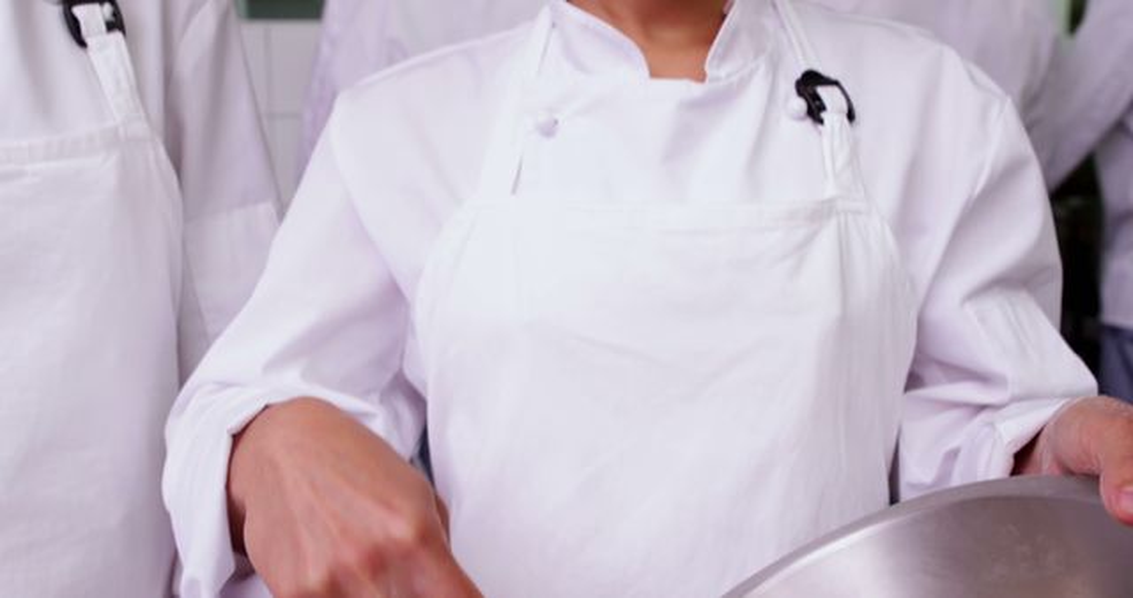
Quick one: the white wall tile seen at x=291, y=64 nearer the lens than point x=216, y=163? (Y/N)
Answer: N
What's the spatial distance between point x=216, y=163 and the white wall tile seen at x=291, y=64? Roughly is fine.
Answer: 100 centimeters
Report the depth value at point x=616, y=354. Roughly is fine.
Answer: 203 centimeters
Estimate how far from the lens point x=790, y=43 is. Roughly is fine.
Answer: 215 centimeters
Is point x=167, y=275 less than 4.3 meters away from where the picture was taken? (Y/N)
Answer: Y
